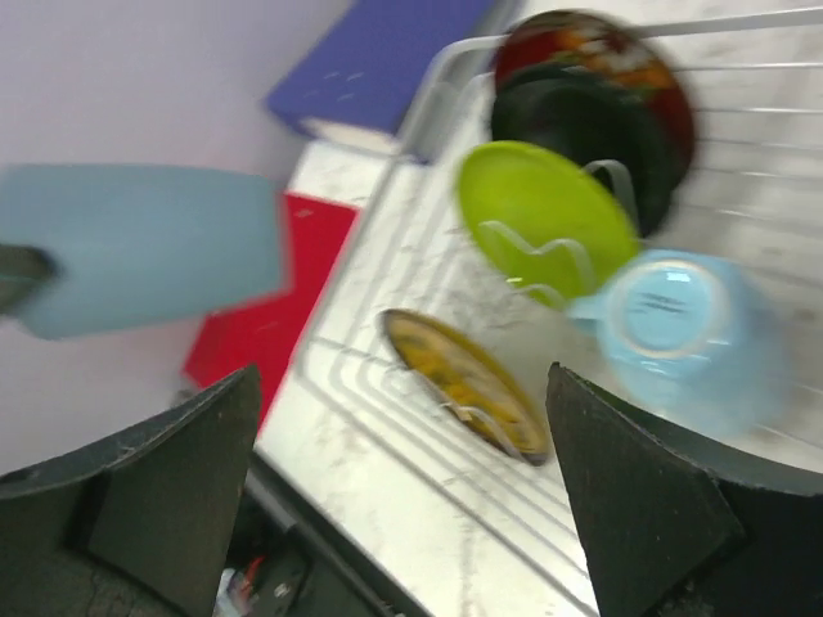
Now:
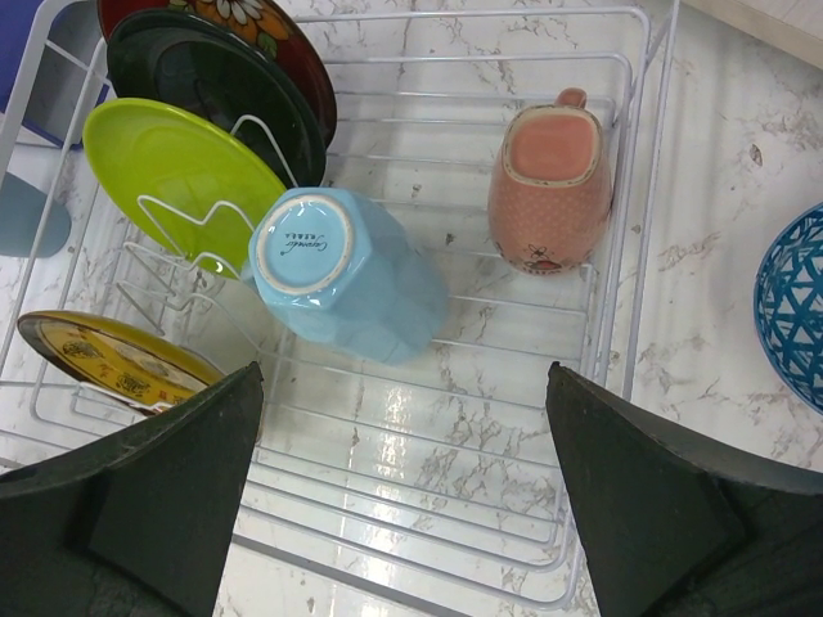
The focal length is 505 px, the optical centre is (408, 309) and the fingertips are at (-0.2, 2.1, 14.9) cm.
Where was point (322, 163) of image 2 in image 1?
[660, 212]
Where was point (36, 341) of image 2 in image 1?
[387, 328]
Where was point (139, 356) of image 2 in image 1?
[459, 360]
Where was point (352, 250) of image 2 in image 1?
[721, 327]
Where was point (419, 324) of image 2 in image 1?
[749, 407]
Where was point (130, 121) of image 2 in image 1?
[503, 160]
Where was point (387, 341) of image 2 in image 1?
[716, 419]
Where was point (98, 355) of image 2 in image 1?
[425, 349]
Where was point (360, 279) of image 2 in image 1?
[721, 358]
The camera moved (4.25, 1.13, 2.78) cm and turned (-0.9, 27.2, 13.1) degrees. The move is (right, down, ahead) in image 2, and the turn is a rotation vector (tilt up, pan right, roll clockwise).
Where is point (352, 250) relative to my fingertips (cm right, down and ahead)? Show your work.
Match in image 1: (721, 327)
Lens distortion: small
With the camera's turn undone = (721, 327) rotated by (0.9, -27.2, -13.1) degrees = (446, 281)
Shift in x = 446 − 352 = 94 px
Pixels from centre = 446 − 408 = 38 px
Depth = (focal length × move right − pixels from centre × move ahead) ÷ shift = (505 × 4.25 − 38 × 2.78) ÷ 94 = (2146.25 − 105.64) ÷ 94 = 2040.61 ÷ 94 = 21.7 cm
Right of the camera = (x − centre x) × depth ÷ focal length = (352 − 408) × 21.7 ÷ 505 = -2.4 cm
Down from the camera = (y − centre y) × depth ÷ focal length = (250 − 309) × 21.7 ÷ 505 = -2.5 cm
From the fingertips = (right, down, depth) − fingertips = (-2.4, -2.5, 21.7) − (-0.2, 2.1, 14.9) = (-2.2, -4.6, 6.8) cm
Is that point where the fingertips would close? no
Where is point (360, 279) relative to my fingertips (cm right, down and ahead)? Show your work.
Match in image 1: (721, 358)
Lens distortion: small
With the camera's turn undone = (721, 358) rotated by (0.9, -27.2, -13.1) degrees = (452, 307)
Shift in x = 452 − 360 = 92 px
Pixels from centre = 452 − 408 = 44 px
Depth = (focal length × move right − pixels from centre × move ahead) ÷ shift = (505 × 4.25 − 44 × 2.78) ÷ 92 = (2146.25 − 122.32) ÷ 92 = 2023.93 ÷ 92 = 22.0 cm
Right of the camera = (x − centre x) × depth ÷ focal length = (360 − 408) × 22.0 ÷ 505 = -2.1 cm
Down from the camera = (y − centre y) × depth ÷ focal length = (279 − 309) × 22.0 ÷ 505 = -1.3 cm
From the fingertips = (right, down, depth) − fingertips = (-2.1, -1.3, 22.0) − (-0.2, 2.1, 14.9) = (-1.9, -3.4, 7.1) cm
Is that point where the fingertips would close? no
